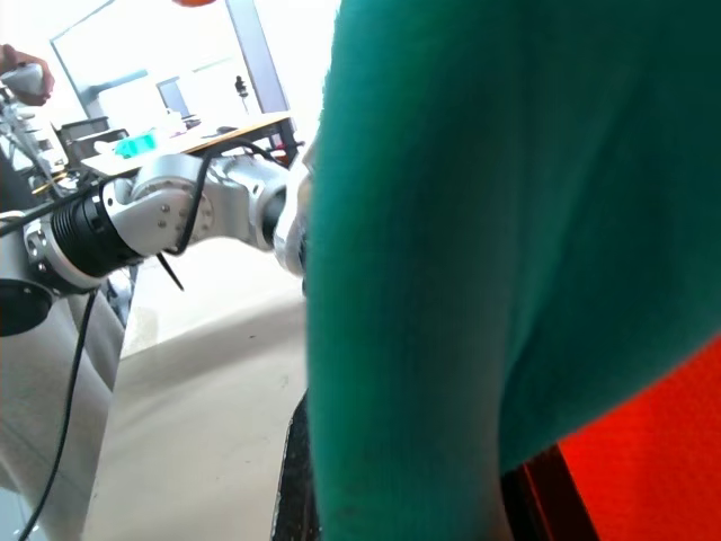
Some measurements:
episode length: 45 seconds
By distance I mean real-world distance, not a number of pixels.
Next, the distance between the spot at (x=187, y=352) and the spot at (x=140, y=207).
14.8 centimeters or so.
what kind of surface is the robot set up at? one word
table
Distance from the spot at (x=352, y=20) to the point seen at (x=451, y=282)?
Around 3.3 centimeters.
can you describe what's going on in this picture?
a big piece of green fabric hangs right in front of the camera and blocks much of the view, with a bright red patch at the lower right. to the left there's a silver robot arm with black cables over a pale surface. behind it is a bright room with a desk, and a hand holding something shows at the left edge.
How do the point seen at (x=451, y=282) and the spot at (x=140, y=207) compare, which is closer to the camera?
The point seen at (x=451, y=282).
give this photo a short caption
robot arm beside close-up green cloth
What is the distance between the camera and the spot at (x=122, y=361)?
About 40.3 centimeters.
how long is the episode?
45 seconds
